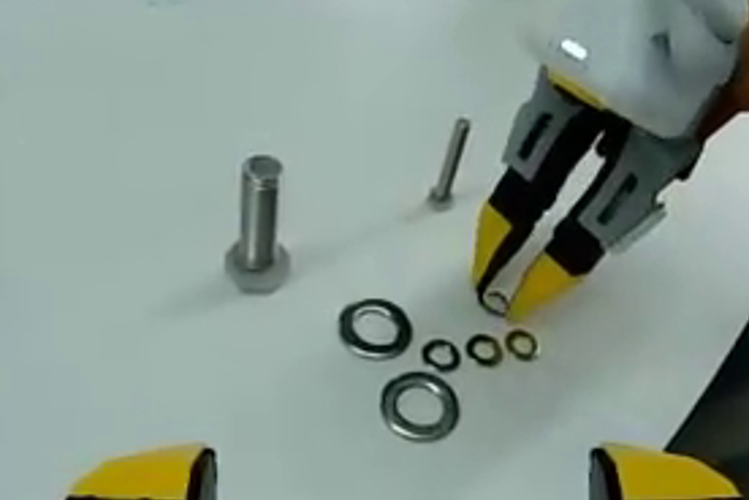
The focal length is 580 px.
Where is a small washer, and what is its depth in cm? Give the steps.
Position in the image: (354, 341)
Edge pixels: (340, 328), (411, 328)
Span in the image = 411 - 340 = 71 px
Real span: about 3.5 cm
Distance = focal length * real span / span in the image = 580 * 3.5 / 71 = 28.6 cm
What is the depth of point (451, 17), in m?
0.64
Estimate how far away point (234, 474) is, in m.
0.21
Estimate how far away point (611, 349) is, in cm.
29.4
